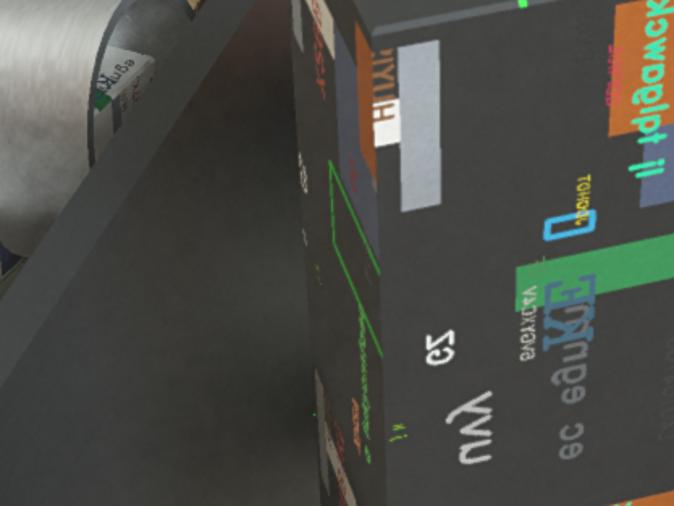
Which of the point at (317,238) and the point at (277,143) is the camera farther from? point at (277,143)
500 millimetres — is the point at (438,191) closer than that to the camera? Yes.
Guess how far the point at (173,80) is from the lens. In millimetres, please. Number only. 441
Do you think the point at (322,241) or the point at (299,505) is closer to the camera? point at (322,241)
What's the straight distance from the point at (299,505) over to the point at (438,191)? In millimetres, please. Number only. 256
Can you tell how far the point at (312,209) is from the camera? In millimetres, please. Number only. 376
